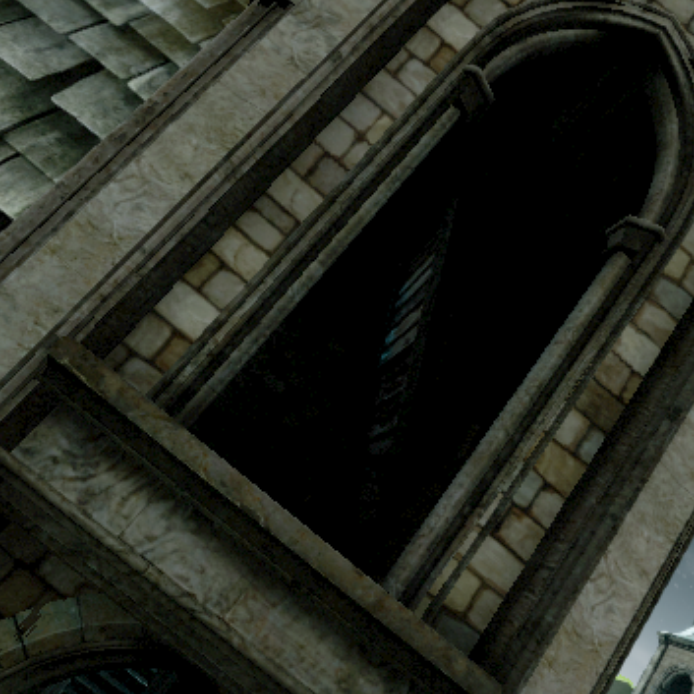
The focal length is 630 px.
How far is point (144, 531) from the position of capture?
3.45 meters

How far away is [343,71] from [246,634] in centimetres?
359

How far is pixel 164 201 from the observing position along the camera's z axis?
3.72m

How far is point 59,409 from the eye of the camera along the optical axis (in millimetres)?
3508

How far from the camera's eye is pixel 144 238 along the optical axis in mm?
3651

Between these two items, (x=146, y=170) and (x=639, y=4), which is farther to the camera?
(x=639, y=4)

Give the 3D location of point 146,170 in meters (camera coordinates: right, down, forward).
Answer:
(-1.18, -1.02, 3.74)

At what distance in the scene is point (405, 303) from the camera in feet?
38.5

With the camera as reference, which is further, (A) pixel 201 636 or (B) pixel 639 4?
(B) pixel 639 4

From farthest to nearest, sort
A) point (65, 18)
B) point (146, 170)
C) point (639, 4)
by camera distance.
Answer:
point (65, 18) > point (639, 4) > point (146, 170)

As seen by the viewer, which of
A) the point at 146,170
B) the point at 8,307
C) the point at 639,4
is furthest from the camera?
the point at 639,4

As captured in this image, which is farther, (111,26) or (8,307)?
(111,26)

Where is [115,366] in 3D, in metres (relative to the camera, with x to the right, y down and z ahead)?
(-1.35, 0.13, 3.66)

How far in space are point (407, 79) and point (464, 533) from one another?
3.13m

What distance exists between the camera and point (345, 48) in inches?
168

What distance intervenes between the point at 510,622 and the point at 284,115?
344 centimetres

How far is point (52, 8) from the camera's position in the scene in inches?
240

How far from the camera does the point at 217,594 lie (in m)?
3.45

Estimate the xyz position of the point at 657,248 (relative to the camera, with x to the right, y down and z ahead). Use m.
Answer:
(2.30, -0.71, 4.72)

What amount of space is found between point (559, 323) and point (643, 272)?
3691mm

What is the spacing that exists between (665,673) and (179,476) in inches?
1487

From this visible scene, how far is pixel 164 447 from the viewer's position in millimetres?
3433

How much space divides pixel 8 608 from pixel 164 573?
1601 millimetres
